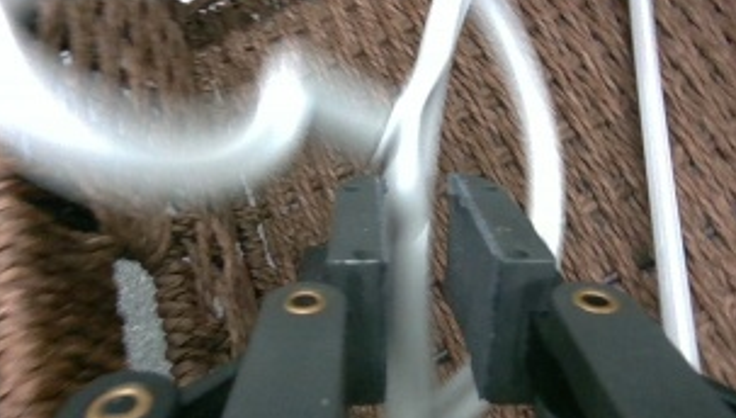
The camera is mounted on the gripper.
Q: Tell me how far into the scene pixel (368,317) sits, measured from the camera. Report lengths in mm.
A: 78 millimetres
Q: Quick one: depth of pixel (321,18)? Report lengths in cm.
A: 23.3 centimetres
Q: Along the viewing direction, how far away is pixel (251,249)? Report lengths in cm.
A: 20.1 centimetres
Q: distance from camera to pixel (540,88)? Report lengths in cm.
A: 19.5 centimetres
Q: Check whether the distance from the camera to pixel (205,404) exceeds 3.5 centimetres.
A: yes
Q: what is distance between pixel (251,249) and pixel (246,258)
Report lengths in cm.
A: 0.4 centimetres
